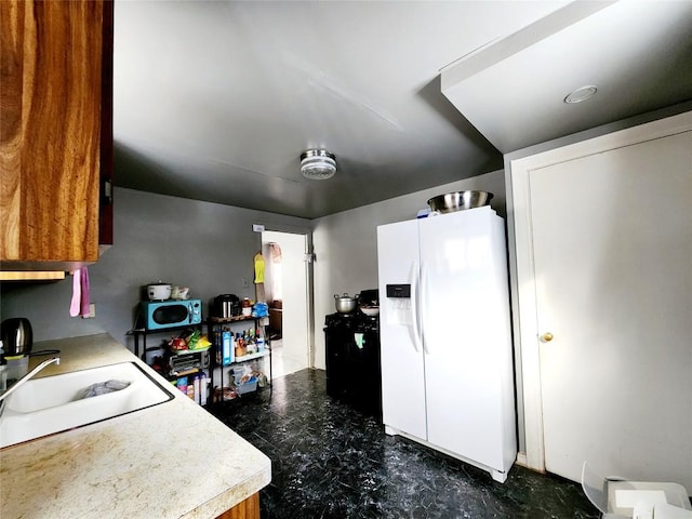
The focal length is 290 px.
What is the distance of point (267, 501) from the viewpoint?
5.72 feet

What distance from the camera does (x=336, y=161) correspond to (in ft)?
7.58

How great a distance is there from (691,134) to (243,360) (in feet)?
12.8

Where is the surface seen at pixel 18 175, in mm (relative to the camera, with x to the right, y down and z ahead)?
(-424, -109, 377)

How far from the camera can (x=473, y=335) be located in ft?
6.44

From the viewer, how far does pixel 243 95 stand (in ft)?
4.79

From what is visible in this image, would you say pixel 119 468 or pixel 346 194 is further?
pixel 346 194

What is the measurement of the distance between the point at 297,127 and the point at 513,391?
7.55 ft

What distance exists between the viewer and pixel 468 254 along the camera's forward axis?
1.98 m

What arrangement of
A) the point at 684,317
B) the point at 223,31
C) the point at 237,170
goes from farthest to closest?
the point at 237,170, the point at 684,317, the point at 223,31

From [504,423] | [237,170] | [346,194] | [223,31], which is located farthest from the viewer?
[346,194]

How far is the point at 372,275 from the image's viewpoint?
11.8 feet

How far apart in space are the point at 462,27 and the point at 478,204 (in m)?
1.27

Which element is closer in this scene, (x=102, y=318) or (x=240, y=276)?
(x=102, y=318)

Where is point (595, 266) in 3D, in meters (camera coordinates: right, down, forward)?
(1.48, 0.04, 1.73)

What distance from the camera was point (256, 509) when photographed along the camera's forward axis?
0.73 meters

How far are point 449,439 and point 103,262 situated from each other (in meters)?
3.29

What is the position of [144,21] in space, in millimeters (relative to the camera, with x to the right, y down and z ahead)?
(-720, -851, 1038)

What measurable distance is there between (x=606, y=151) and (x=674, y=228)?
1.76ft

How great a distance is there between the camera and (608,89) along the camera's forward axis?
1.37 meters

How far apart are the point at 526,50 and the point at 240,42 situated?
110 centimetres

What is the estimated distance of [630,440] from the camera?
1.63 meters
